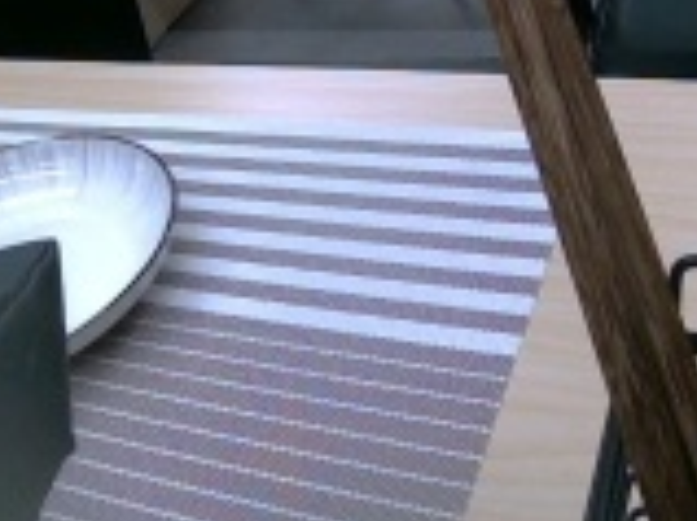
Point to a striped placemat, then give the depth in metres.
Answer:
(300, 374), 0.395 metres

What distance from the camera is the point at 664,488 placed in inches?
7.30

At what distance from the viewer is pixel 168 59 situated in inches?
80.41

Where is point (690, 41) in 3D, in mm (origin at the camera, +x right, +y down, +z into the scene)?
(328, -212, 925)

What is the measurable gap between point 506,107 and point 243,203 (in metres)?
0.148

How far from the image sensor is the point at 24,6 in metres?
1.642

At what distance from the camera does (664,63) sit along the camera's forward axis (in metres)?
0.931

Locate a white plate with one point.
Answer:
[2, 229]

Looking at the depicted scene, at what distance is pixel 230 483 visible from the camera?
1.183 feet

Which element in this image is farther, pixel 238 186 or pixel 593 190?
pixel 238 186

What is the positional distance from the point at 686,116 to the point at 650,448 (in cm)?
32.5

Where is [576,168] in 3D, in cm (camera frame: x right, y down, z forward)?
(4.4, -1.8, 18.8)

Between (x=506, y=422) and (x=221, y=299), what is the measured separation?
0.487ft

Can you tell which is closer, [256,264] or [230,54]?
[256,264]

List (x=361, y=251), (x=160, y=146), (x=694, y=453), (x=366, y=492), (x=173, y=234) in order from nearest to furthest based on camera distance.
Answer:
(x=694, y=453) < (x=366, y=492) < (x=361, y=251) < (x=173, y=234) < (x=160, y=146)

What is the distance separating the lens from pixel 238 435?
14.86 inches

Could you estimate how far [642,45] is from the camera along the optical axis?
3.082 ft

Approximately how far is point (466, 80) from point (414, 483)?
0.865ft

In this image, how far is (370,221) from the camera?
0.459 m
